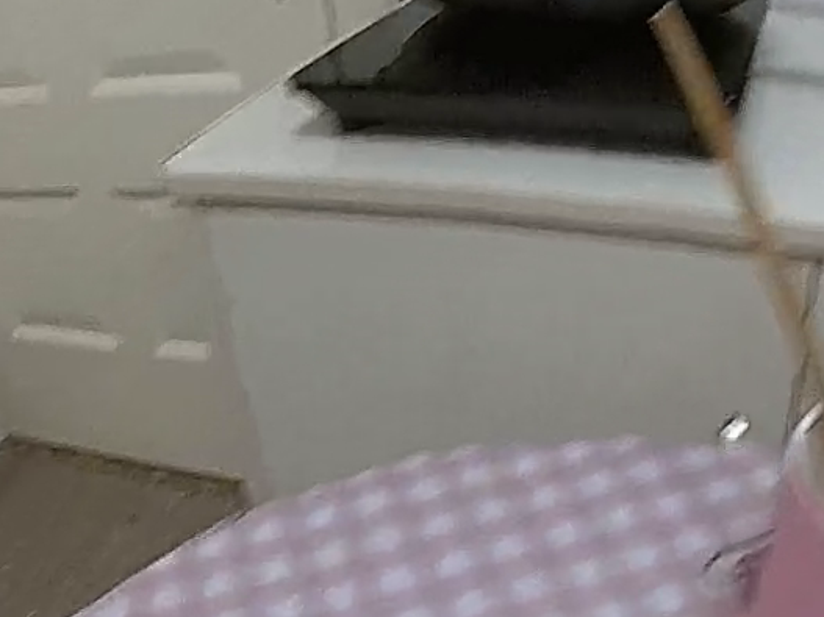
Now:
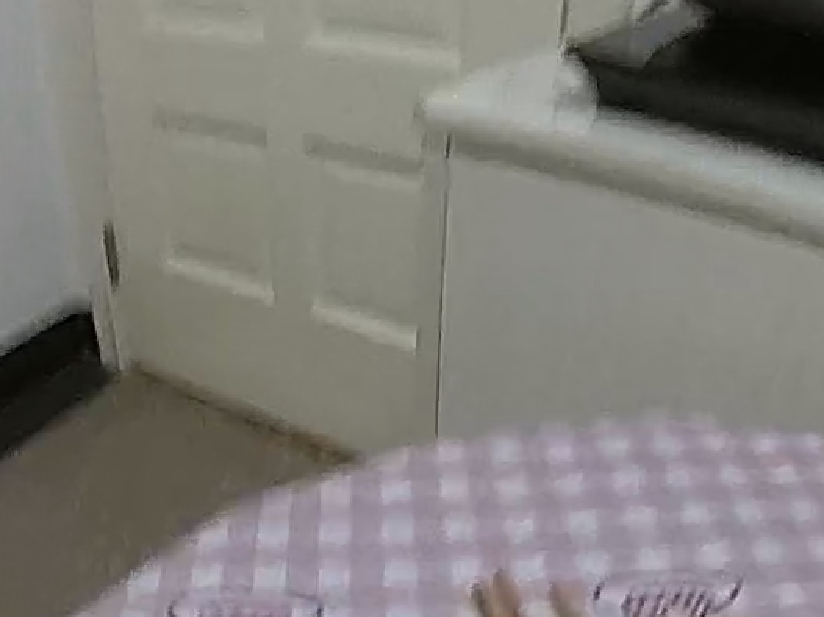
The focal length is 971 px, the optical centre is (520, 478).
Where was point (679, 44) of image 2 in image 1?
[412, 49]
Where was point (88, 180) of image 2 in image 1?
out of view
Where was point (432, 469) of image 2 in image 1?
[198, 566]
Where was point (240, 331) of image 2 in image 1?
[97, 385]
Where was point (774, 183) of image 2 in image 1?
[516, 179]
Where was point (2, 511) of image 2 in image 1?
out of view
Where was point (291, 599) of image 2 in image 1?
out of view
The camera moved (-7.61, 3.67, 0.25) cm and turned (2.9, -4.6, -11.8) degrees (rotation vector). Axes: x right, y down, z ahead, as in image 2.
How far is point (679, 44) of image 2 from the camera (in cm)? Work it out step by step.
Match in image 1: (412, 49)
Lens distortion: too large to triangulate
Depth by eye ≈ 63.2 cm
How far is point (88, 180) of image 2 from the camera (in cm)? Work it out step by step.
Match in image 1: out of view, so can't triangulate
Depth by eye ≈ 149.7 cm
